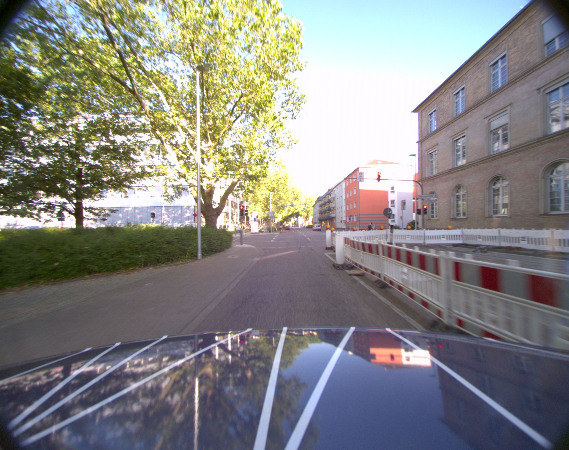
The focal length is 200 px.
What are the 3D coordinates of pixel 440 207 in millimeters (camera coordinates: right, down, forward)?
(14296, -1827, 18444)

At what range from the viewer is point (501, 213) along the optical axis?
13.3 m

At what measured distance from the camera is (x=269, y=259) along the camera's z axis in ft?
32.9

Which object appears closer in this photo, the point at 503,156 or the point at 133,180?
the point at 503,156

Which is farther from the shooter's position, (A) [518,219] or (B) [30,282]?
(A) [518,219]

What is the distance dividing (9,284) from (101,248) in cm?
194

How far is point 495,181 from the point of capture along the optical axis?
44.8ft

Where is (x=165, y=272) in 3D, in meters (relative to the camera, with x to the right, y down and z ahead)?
(-4.33, 1.64, 7.21)

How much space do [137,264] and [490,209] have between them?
68.3 ft

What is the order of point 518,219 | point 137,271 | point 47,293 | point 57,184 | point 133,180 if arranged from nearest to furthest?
point 47,293 → point 137,271 → point 518,219 → point 57,184 → point 133,180

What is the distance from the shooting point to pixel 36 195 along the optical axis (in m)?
14.7

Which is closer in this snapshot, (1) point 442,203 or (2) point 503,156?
(2) point 503,156

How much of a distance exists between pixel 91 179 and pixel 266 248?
16114mm

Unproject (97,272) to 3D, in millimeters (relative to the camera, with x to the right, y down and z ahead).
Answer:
(-5686, 1364, 6043)

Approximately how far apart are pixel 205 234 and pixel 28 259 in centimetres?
635

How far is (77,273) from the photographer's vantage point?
225 inches

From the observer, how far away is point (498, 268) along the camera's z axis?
7.29m

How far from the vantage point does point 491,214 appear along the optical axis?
13954mm

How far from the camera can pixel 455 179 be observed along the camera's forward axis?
16776 mm

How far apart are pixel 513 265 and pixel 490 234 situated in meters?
4.72

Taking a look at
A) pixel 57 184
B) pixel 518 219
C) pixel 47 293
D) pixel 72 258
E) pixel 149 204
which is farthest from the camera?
pixel 149 204

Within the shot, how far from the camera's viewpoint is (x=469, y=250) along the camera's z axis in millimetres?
12189

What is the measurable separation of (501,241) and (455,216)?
681cm
